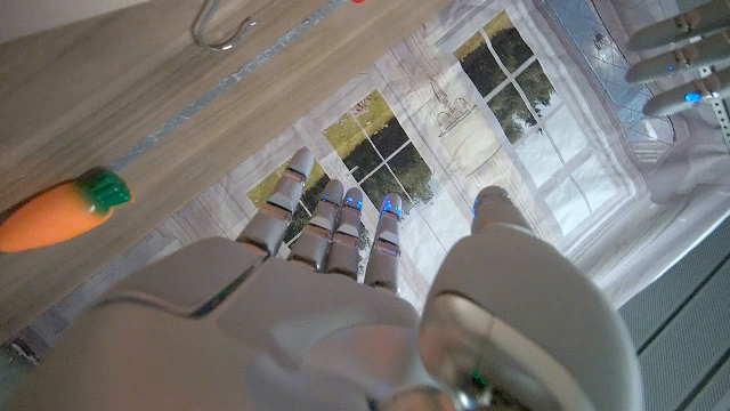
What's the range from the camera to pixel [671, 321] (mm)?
Approximately 1139 mm.
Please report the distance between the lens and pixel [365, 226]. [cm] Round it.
Approximately 56 cm.
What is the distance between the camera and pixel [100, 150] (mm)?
Approximately 219 mm.
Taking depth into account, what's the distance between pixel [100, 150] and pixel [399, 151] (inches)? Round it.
Approximately 18 in.
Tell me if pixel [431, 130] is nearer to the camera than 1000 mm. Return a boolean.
True
